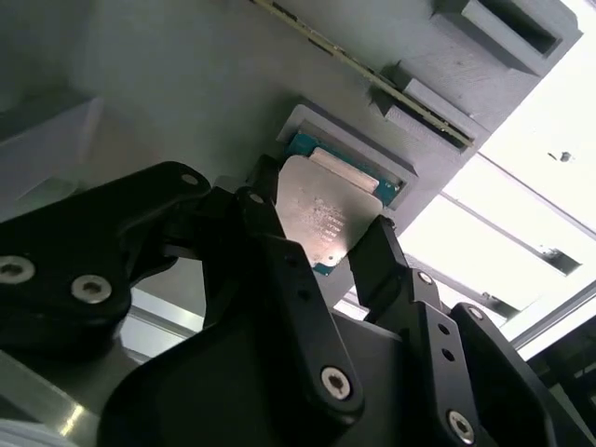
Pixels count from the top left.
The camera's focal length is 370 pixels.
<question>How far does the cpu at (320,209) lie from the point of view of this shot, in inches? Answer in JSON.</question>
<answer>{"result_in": 5.7}</answer>
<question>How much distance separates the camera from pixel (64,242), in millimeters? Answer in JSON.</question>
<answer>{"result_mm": 67}</answer>
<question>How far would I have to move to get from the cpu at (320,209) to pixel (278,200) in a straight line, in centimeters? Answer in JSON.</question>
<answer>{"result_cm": 1.7}</answer>
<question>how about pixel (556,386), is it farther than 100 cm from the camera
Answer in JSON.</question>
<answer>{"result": true}</answer>
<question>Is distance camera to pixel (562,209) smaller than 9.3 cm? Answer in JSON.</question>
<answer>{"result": false}</answer>
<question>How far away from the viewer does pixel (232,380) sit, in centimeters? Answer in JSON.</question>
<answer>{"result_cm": 6.3}</answer>
